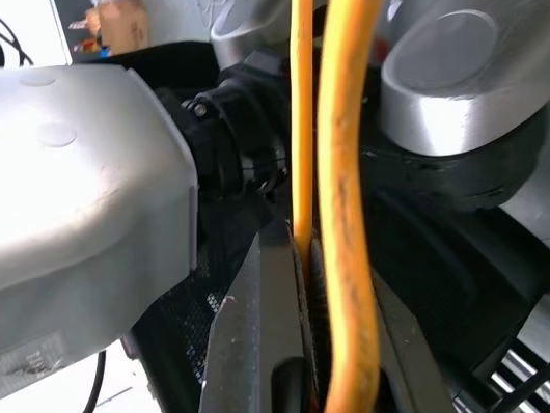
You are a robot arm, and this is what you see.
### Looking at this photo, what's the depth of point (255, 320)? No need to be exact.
7 cm

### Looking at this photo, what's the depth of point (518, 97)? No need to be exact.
21 cm

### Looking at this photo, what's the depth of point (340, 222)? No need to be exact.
6 cm

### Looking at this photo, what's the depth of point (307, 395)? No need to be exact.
6 cm

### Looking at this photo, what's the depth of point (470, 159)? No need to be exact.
23 cm

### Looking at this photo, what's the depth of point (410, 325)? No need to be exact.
7 cm

